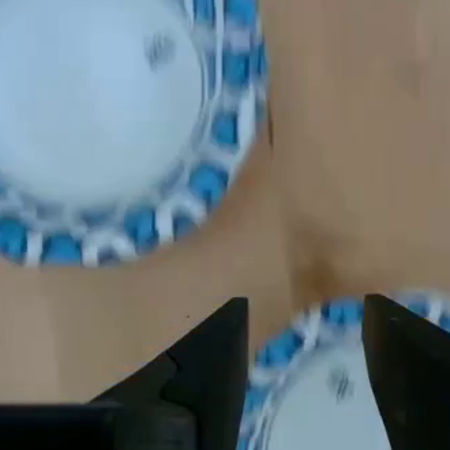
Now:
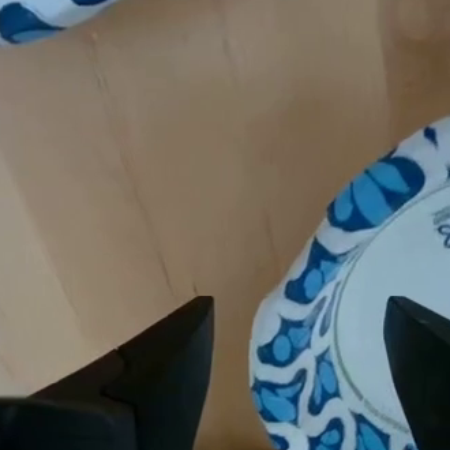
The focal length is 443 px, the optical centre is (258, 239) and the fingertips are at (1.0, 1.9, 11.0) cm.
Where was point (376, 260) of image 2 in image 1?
[289, 409]
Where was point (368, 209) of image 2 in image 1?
[277, 359]
